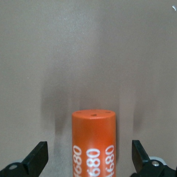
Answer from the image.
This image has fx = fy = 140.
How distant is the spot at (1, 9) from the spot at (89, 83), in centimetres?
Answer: 13.2 centimetres
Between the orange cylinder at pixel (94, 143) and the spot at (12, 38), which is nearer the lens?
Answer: The orange cylinder at pixel (94, 143)
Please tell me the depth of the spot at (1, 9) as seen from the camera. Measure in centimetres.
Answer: 17.2 centimetres
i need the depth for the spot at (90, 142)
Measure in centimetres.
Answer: 13.0 centimetres
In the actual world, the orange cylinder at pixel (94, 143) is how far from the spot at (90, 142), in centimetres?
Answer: 0.4 centimetres
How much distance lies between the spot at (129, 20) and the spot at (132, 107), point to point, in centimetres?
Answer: 10.4 centimetres
